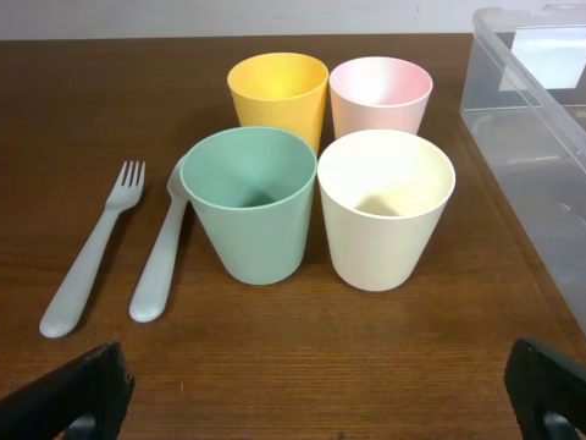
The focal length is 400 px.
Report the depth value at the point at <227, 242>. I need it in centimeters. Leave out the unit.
23.4
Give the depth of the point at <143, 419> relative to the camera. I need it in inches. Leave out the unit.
8.6
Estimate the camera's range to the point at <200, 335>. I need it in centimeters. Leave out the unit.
25.2
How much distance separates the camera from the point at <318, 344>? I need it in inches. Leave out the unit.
9.5
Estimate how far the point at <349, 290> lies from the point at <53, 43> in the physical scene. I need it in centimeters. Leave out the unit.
58.3
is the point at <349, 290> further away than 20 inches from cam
no
